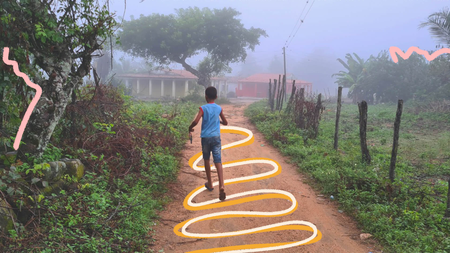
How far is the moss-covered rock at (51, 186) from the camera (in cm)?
424.6
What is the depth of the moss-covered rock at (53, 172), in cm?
435.5
